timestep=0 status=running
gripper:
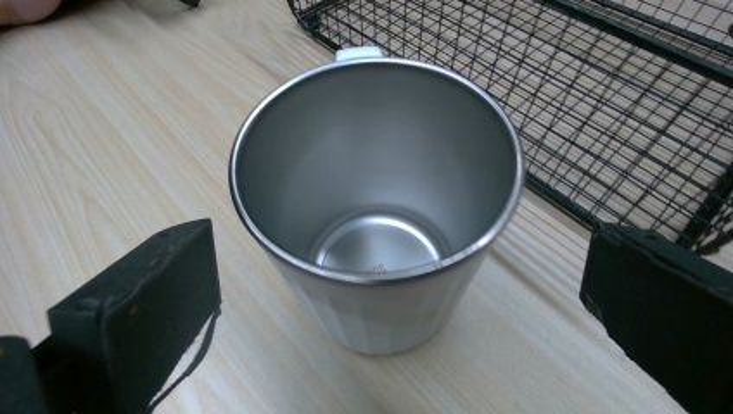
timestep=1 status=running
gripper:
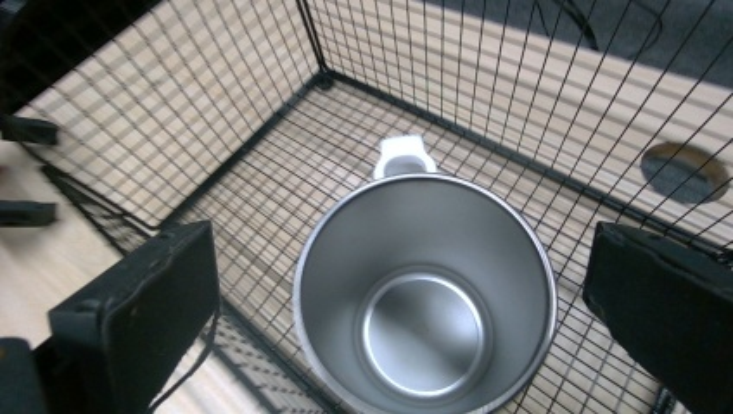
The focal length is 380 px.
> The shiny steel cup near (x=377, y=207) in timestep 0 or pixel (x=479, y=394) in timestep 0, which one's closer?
pixel (x=479, y=394) in timestep 0
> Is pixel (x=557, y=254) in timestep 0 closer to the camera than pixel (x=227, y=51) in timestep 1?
Yep.
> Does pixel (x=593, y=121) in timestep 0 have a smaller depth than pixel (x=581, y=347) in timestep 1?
Nope.
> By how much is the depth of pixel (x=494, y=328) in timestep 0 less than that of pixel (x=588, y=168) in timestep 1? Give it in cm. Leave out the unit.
7.7
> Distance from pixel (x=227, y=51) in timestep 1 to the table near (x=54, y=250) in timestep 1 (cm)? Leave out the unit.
24.2
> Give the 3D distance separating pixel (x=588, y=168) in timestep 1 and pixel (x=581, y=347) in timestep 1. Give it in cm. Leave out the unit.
12.0
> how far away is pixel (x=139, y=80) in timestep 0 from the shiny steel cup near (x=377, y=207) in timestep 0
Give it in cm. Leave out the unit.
23.6
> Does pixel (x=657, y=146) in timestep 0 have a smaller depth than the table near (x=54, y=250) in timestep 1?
Yep.
